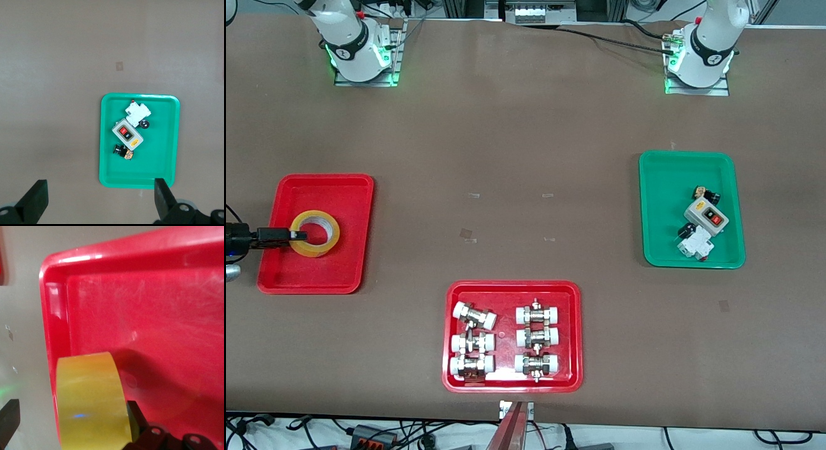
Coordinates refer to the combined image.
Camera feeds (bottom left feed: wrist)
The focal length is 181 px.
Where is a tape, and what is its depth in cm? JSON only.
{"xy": [90, 403], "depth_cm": 13.5}
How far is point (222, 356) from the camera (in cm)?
12.8
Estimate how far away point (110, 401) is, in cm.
13.5
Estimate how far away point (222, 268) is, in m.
0.115
